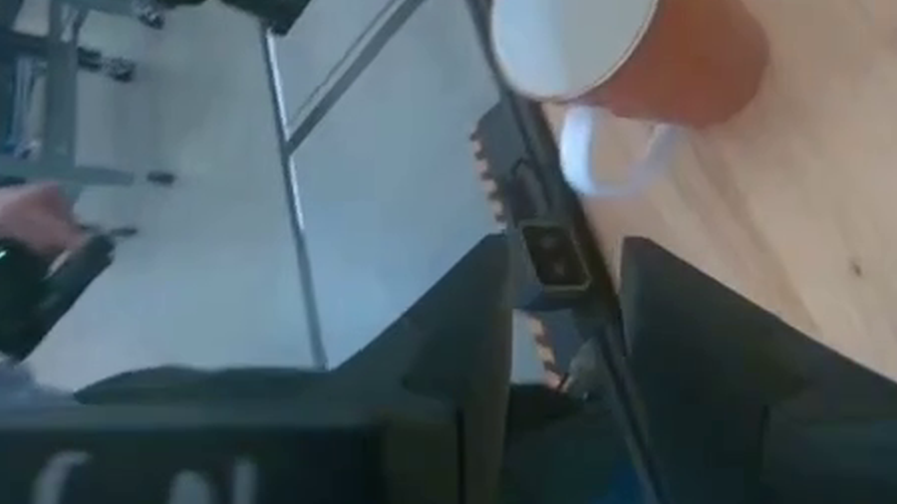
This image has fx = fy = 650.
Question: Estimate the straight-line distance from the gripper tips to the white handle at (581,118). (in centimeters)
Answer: Roughly 18.1 cm.

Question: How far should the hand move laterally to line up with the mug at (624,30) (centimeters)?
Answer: Right: 3.1 cm.

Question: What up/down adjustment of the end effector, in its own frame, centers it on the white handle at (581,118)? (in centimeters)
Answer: Down: 2.9 cm.

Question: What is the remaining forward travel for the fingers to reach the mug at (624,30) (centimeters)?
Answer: Roughly 16.2 cm.

